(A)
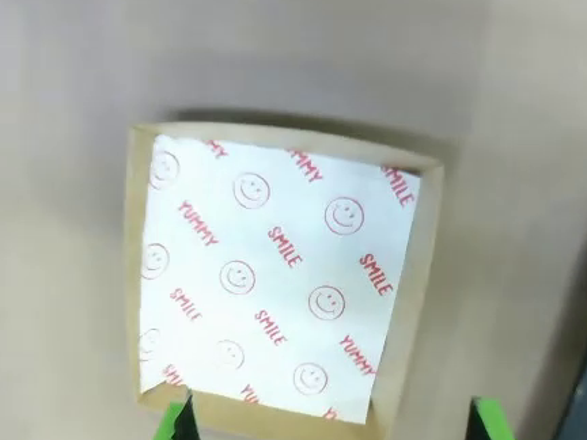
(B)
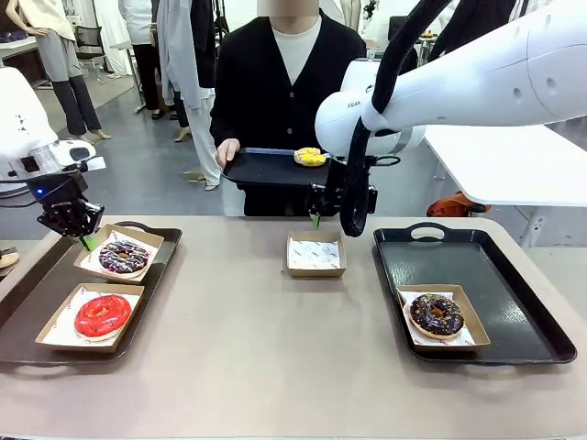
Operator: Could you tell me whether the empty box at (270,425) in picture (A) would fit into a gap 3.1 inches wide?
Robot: no
